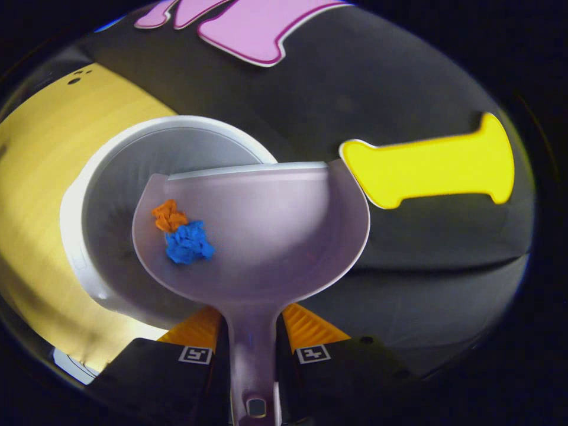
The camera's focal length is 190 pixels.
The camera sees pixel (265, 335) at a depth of 9.1 cm.
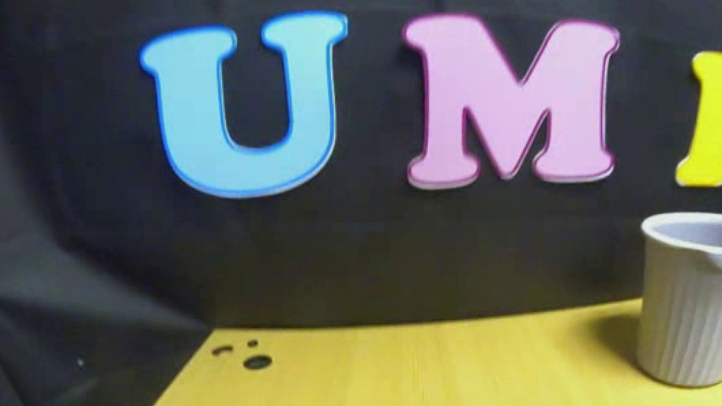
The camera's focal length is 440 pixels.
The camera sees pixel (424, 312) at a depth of 77.2 cm.
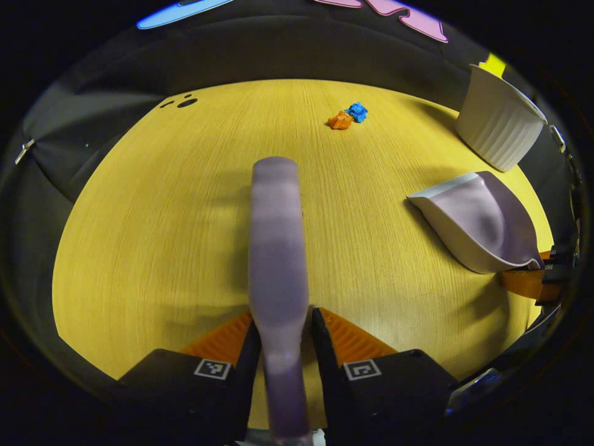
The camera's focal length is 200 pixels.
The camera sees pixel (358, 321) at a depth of 13.7 cm.
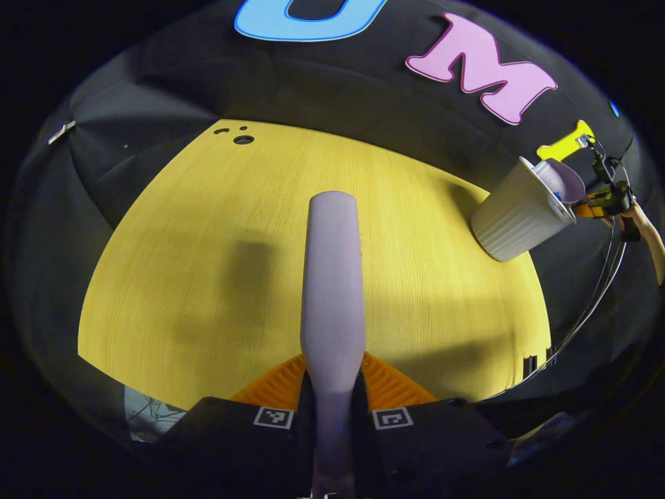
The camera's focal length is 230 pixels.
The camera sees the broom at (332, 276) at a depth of 11.9 cm.
